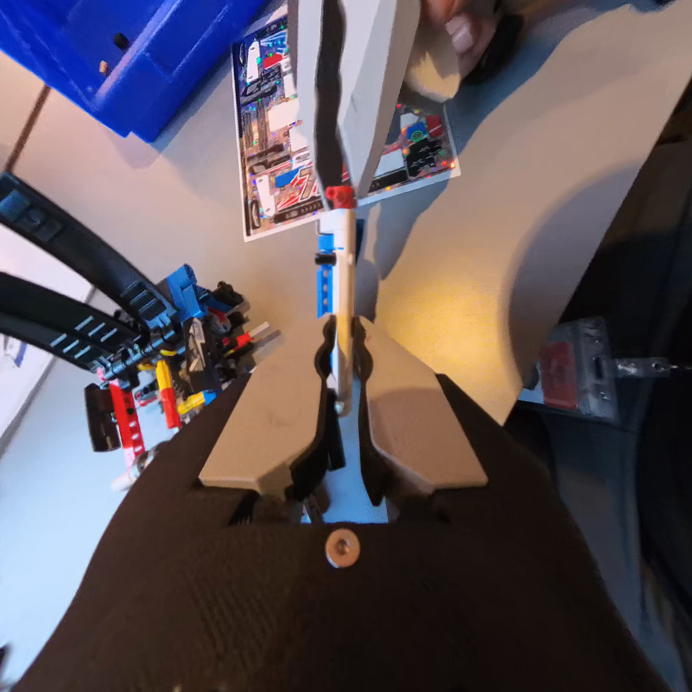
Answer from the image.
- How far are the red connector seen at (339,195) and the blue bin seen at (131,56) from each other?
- 23.9 cm
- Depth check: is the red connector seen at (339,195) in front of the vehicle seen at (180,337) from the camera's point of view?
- Yes
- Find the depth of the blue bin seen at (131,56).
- 21.8 cm
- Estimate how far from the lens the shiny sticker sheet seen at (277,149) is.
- 23.2 cm
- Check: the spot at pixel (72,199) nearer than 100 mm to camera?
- No
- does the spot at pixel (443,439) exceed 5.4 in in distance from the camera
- No
